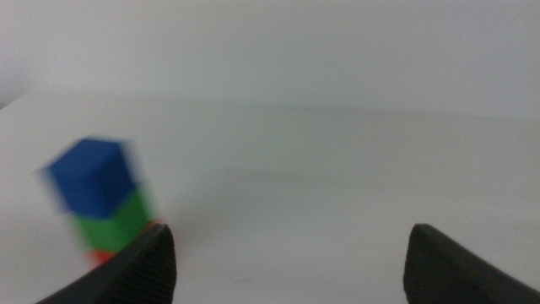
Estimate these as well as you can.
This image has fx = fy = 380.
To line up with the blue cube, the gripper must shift left.
